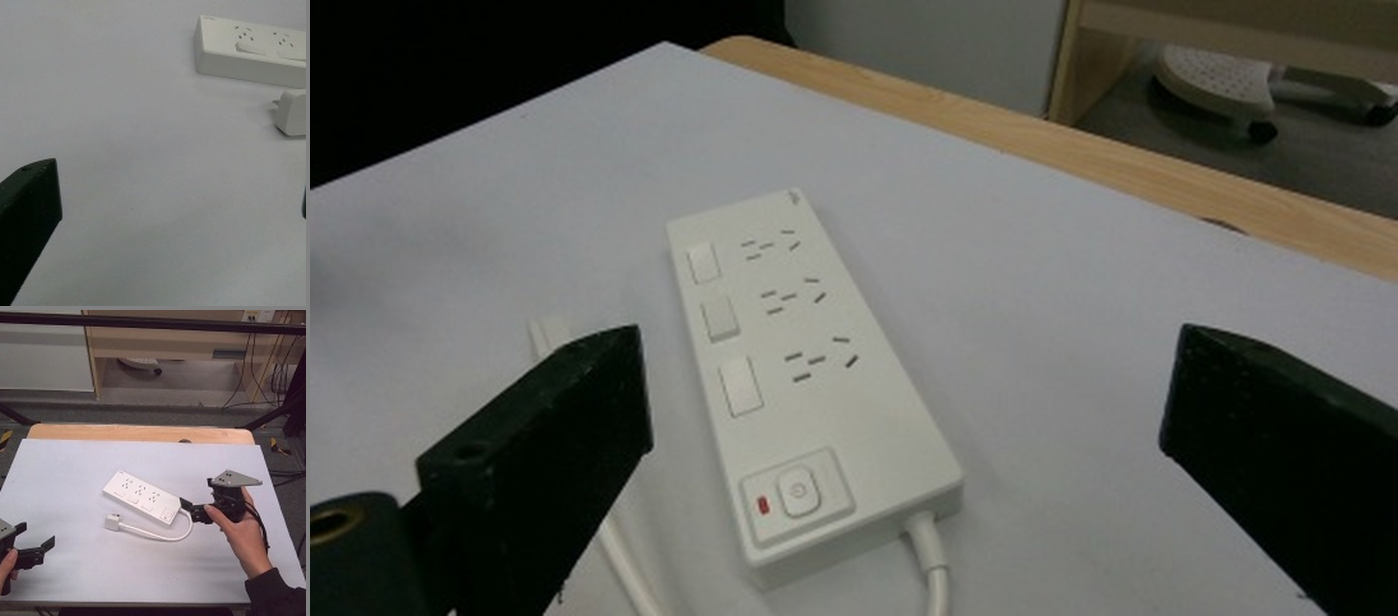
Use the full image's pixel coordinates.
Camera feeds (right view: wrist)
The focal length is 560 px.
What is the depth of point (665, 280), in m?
0.33
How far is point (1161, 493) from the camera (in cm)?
22.3
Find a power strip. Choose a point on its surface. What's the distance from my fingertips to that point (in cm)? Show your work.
Where the fingertips would meet: pixel (897, 340), depth: about 11.2 cm
Power strip: pixel (806, 373), depth: about 24.6 cm
Forward = object depth - fingertip depth = 24.6 - 11.2 = 13.4 cm
Right of the fingertips: about -2.9 cm
Down from the fingertips: about 2.3 cm
Total distance = sqrt(forward^2 + right^2 + down^2) = sqrt(13.4^2 + (-2.9)^2 + 2.3^2) = 13.9 cm
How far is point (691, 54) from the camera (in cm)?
57.0
